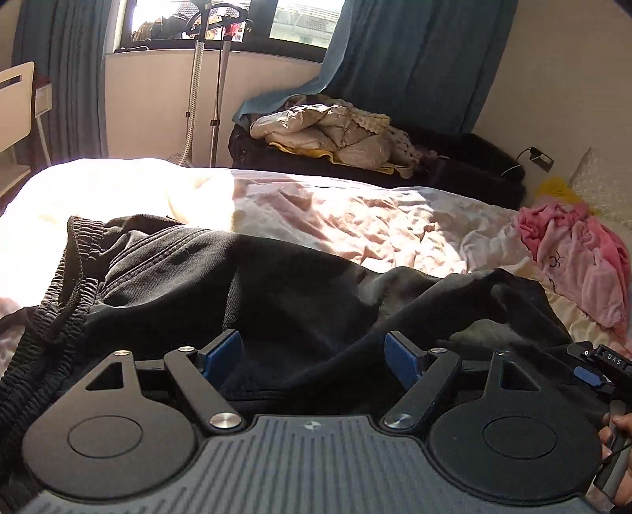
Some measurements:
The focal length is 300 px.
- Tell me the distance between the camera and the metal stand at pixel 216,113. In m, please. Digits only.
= 1.129
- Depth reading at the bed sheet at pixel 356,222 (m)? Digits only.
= 0.559
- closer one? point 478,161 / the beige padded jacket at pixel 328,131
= beige padded jacket at pixel 328,131
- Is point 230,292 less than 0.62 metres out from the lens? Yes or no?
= Yes.
